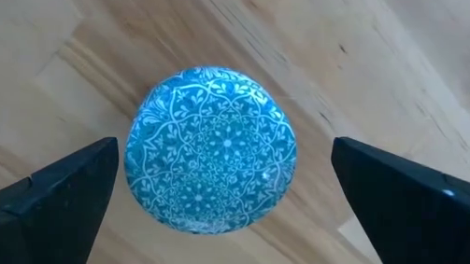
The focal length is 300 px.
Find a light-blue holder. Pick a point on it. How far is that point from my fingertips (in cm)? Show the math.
Where the fingertips would meet: at (232, 146), depth ≈ 10.9 cm
Light-blue holder: at (211, 149), depth ≈ 10.4 cm
Ahead = object depth − fingertip depth = 10.4 − 10.9 = -0.5 cm
Right of the fingertips ≈ -0.8 cm
Down from the fingertips ≈ 0.0 cm
Distance = √(ahead² + right² + down²) = √((-0.5)² + (-0.8)² + 0.0²) = 0.9 cm
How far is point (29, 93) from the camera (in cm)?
13.3
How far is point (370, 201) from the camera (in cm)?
8.6
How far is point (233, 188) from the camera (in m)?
0.106
